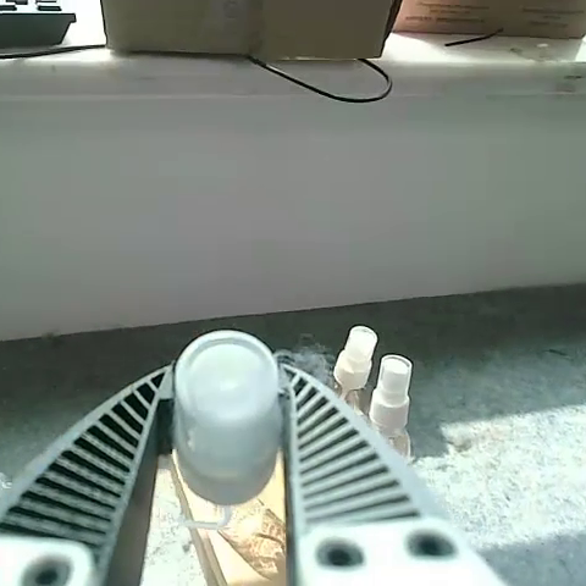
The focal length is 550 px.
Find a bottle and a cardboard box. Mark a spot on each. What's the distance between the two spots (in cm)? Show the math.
Bottle: at (390, 408), depth ≈ 35.7 cm
Cardboard box: at (267, 29), depth ≈ 36.1 cm
Difference in the image plane ≈ 25.8 cm
Depth difference = 36.1 - 35.7 = 0.4 cm
Total distance = √(difference in the image plane² + depth difference²) = √(25.8² + 0.4²) = 25.8 cm
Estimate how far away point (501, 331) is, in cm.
54.8
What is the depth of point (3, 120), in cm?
39.6
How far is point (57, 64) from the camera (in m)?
0.36
